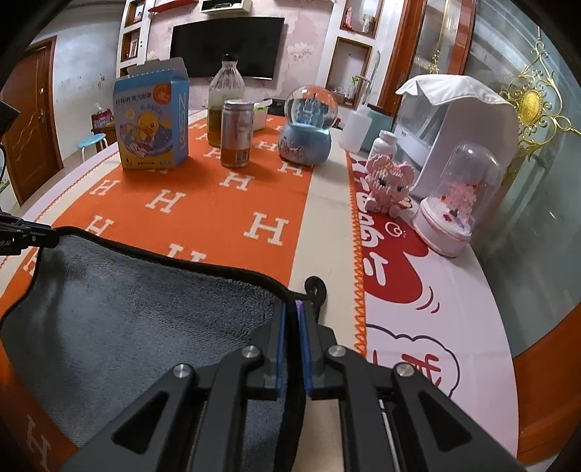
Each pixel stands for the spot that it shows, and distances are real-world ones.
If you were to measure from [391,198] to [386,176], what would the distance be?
40 mm

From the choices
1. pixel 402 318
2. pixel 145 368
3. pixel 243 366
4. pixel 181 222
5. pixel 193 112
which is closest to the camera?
pixel 243 366

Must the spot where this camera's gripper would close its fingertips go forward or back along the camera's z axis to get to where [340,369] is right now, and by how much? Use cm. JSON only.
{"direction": "back", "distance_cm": 5.9}

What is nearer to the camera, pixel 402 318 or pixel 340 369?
pixel 340 369

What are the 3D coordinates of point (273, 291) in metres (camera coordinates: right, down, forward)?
(-0.015, 0.035, 0.182)

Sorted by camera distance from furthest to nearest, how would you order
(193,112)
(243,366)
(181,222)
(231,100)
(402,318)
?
(193,112) > (231,100) > (181,222) > (402,318) > (243,366)

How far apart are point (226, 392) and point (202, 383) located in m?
0.014

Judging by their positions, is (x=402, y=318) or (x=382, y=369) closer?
(x=382, y=369)

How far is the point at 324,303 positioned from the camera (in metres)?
0.197

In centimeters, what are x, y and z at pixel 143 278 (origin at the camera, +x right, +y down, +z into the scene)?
(-13.3, 2.6, 16.6)

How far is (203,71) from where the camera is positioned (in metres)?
1.455

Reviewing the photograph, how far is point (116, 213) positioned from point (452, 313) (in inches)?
17.84

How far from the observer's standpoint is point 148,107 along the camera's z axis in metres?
0.239

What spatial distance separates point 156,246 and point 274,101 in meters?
1.824

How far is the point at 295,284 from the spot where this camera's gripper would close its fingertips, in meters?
0.078

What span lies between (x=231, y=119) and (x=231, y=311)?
288 mm

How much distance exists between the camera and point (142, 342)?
127mm

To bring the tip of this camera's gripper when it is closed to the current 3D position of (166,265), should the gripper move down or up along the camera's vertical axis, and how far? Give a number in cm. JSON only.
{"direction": "up", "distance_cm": 2.2}

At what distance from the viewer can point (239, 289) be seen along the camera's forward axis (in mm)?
180

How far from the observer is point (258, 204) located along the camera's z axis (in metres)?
0.286

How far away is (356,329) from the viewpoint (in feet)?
0.598

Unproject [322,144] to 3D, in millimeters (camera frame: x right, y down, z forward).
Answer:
(57, -192, 371)

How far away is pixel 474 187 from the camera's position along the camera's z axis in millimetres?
237

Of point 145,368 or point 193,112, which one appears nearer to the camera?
point 145,368

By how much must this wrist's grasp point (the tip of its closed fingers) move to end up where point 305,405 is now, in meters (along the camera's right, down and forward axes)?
(0.009, 0.074, 0.000)

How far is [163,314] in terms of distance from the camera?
149mm

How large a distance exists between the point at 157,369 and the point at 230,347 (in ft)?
0.186
